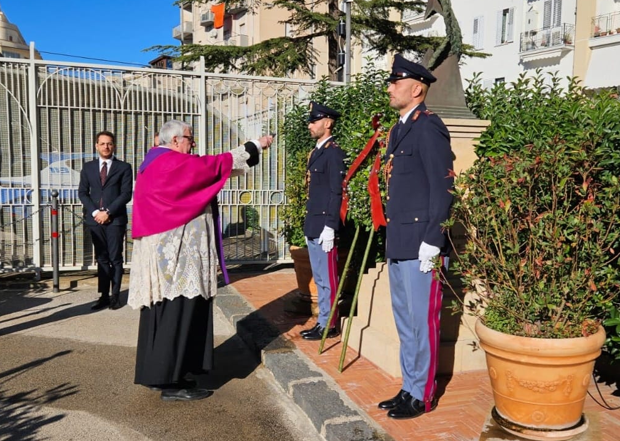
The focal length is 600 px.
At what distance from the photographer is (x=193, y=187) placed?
13.5ft

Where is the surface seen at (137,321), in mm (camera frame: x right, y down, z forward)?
(-1846, 1084, 6434)

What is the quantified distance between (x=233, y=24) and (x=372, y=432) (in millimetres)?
41263

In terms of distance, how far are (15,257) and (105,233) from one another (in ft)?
7.65

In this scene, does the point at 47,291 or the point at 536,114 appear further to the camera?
the point at 47,291

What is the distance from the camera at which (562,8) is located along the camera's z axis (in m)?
25.5

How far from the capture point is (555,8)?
26.0 metres

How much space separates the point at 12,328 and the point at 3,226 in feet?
8.93

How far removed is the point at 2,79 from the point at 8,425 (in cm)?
612

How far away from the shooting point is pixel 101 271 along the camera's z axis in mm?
7102

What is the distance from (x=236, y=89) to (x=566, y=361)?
7238 millimetres

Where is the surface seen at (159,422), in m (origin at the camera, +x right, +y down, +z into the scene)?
(-0.96, 1.29, 3.86)

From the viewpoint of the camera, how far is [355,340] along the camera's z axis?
5.07 metres

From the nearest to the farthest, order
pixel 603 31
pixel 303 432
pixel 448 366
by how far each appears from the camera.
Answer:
1. pixel 303 432
2. pixel 448 366
3. pixel 603 31

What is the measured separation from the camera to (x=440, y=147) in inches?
142

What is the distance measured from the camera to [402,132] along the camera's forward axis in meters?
3.82

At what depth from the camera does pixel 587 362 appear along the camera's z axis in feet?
10.3

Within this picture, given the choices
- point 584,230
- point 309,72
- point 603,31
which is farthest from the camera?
point 603,31

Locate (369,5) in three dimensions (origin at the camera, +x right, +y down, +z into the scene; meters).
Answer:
(1.45, -5.23, 14.61)

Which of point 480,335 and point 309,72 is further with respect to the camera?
point 309,72

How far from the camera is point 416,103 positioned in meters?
3.81

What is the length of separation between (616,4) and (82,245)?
24.2 metres

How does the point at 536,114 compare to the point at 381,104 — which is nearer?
the point at 536,114
